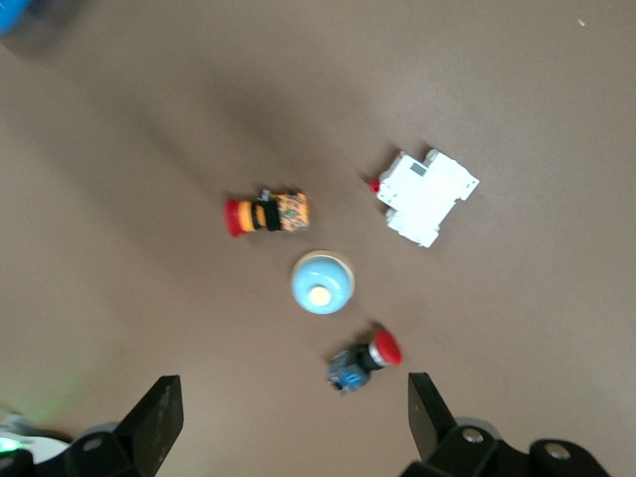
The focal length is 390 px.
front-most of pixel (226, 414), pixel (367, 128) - Pixel (367, 128)
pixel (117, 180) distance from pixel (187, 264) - 11 centimetres
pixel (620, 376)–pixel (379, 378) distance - 25 centimetres
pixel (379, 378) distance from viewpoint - 44 centimetres
